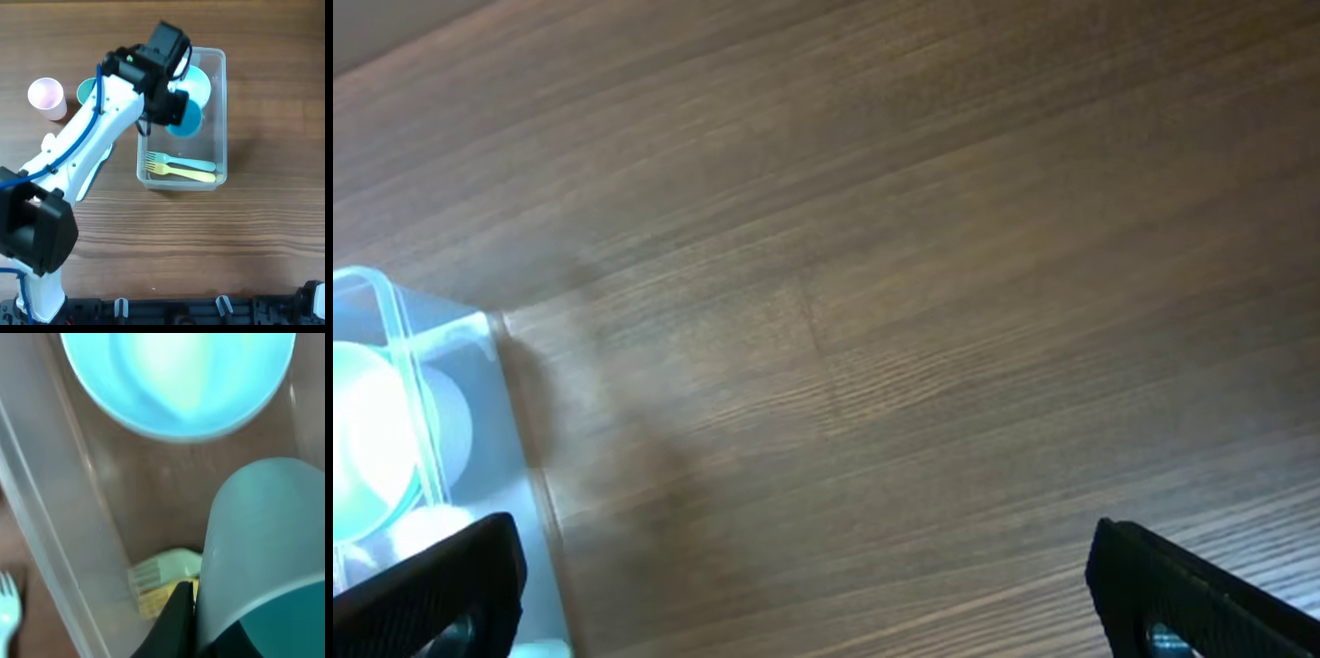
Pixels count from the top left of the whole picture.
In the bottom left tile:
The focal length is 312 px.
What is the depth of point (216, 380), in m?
0.202
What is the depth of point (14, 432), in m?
0.141
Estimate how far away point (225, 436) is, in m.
0.232
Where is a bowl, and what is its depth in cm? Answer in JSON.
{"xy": [177, 362], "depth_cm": 19.9}
